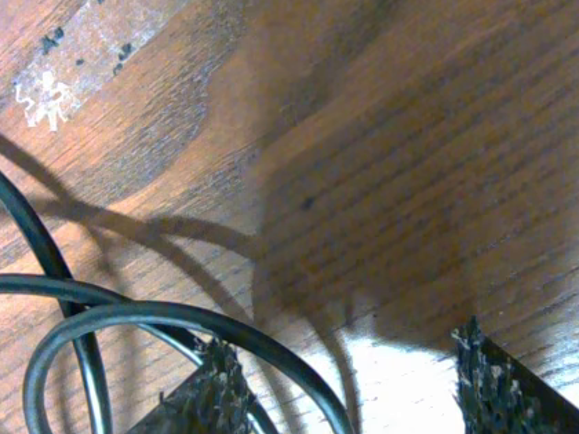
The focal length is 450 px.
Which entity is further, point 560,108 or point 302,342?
point 302,342

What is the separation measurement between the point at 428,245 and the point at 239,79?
5.2cm

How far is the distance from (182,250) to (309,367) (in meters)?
0.041

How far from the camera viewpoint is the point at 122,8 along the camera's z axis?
0.100m

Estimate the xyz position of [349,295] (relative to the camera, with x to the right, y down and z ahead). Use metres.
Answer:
(0.014, 0.017, 0.098)

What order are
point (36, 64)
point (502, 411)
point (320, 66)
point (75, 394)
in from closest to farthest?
1. point (502, 411)
2. point (320, 66)
3. point (36, 64)
4. point (75, 394)

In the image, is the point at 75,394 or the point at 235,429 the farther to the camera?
the point at 75,394

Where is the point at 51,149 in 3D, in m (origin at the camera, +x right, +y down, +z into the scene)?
(-0.058, -0.016, 0.116)

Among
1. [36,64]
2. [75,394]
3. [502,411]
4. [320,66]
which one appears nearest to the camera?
[502,411]

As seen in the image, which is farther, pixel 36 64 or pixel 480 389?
pixel 36 64

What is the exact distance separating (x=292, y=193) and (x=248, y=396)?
0.051m

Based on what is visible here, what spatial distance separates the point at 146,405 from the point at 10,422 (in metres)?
0.053

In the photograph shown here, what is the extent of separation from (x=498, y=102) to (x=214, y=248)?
6.9 centimetres

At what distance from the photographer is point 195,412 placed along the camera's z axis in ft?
0.242

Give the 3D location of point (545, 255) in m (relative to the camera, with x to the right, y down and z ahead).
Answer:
(0.050, 0.008, 0.082)

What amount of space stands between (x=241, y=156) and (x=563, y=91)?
6.4 cm

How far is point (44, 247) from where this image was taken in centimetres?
11.7

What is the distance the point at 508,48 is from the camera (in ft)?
0.249

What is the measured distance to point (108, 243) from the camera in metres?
0.117

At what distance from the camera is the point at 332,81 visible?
88mm

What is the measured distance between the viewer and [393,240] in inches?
3.61

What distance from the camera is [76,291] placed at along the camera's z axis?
0.111 m

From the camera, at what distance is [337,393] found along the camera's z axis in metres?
0.106
